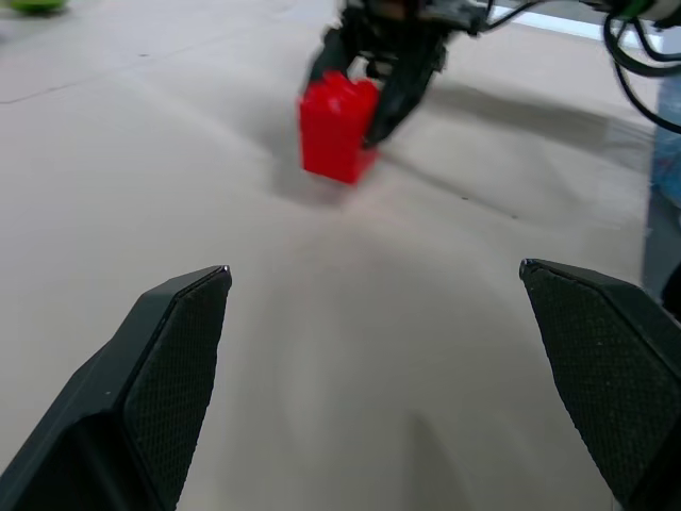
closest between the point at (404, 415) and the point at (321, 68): point at (404, 415)
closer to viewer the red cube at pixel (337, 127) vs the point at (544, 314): point at (544, 314)
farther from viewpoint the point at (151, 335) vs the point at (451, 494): point at (451, 494)
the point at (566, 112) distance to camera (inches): 13
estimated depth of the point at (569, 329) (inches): 3
